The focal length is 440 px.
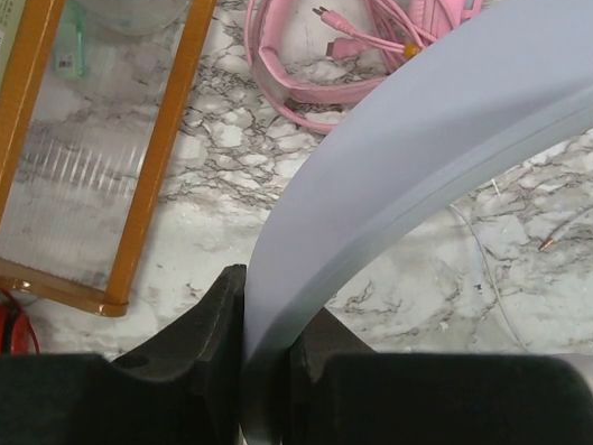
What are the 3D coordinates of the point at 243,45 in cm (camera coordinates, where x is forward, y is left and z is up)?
(41.3, 5.0, 16.8)

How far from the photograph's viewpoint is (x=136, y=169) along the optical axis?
0.41 meters

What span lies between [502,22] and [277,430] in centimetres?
9.1

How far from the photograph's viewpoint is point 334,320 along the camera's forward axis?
0.312 feet

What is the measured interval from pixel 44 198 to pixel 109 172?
0.07 m

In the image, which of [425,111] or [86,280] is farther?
[86,280]

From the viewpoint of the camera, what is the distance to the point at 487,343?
0.40m

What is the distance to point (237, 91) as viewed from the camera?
41.3 cm

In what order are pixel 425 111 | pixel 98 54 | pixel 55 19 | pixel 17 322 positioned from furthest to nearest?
1. pixel 98 54
2. pixel 17 322
3. pixel 55 19
4. pixel 425 111

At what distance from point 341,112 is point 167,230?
197 mm

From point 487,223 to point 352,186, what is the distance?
370 millimetres

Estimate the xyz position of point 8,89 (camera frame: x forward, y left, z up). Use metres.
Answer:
(0.259, 0.174, 0.081)

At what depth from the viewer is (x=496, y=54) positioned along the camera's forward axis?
61 millimetres

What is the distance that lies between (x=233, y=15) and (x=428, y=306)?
328mm

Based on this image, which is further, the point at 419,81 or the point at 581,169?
the point at 581,169

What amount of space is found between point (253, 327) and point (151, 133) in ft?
1.13

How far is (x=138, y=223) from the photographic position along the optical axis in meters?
0.39

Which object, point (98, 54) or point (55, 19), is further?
point (98, 54)

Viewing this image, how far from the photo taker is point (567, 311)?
0.40 m

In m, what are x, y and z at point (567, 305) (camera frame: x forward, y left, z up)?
(0.396, -0.243, -0.074)

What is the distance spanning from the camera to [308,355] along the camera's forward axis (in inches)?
2.93

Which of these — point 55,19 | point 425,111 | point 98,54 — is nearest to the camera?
point 425,111

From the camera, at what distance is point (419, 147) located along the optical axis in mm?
61
